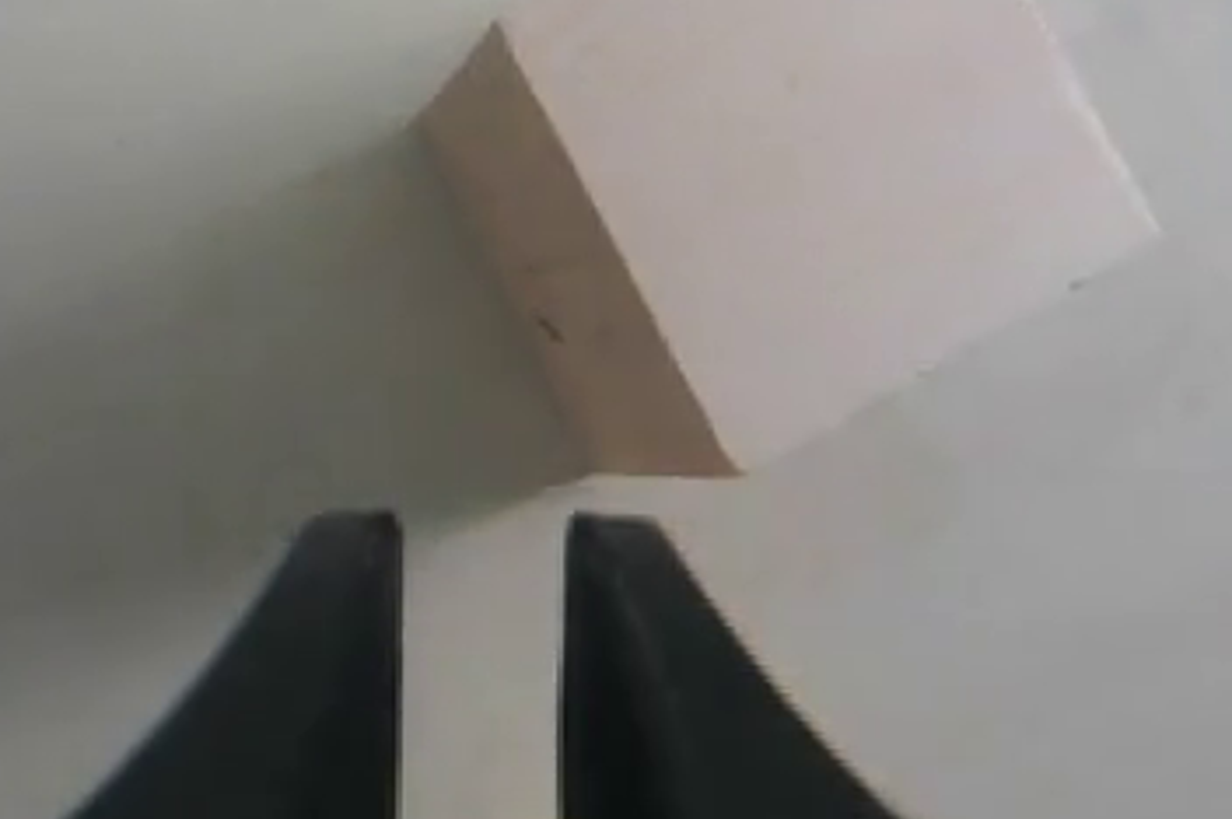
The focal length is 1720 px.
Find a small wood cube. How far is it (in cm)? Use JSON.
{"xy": [782, 155], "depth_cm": 25.8}
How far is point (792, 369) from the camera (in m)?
0.252
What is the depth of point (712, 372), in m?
0.250
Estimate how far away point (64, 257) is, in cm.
31.1
